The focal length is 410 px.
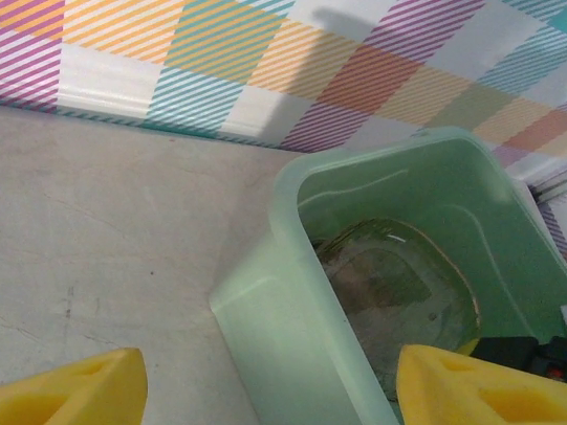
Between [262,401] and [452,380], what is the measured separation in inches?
12.15

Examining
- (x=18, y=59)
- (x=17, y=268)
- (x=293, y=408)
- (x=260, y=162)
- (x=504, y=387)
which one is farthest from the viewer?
(x=260, y=162)

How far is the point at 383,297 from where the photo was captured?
43.8 cm

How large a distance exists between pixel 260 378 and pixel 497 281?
0.772 ft

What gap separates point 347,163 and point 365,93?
0.234 m

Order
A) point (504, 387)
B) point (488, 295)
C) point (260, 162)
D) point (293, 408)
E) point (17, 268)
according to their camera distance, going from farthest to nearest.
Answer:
point (260, 162), point (488, 295), point (17, 268), point (293, 408), point (504, 387)

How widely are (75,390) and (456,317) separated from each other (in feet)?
1.375

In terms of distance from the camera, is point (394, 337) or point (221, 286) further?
point (394, 337)

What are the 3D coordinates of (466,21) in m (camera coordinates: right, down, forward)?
(0.180, -0.188, 0.409)

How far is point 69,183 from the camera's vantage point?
0.373 metres

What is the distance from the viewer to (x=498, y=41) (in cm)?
44.3

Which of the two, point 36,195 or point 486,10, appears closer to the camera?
point 36,195

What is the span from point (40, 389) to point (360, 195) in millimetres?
313

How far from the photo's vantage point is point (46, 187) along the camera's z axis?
36.1cm

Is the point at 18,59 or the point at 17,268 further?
the point at 18,59

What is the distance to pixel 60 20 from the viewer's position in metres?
0.325

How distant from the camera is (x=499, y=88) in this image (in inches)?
20.40

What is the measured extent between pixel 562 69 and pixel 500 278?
299mm

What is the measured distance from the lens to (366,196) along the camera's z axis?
373mm

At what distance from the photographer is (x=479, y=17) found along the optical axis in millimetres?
407

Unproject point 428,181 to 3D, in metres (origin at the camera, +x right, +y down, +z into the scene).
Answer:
(0.139, -0.030, 0.402)

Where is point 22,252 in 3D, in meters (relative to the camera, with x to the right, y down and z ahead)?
(-0.215, 0.033, 0.328)

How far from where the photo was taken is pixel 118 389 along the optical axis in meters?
0.077
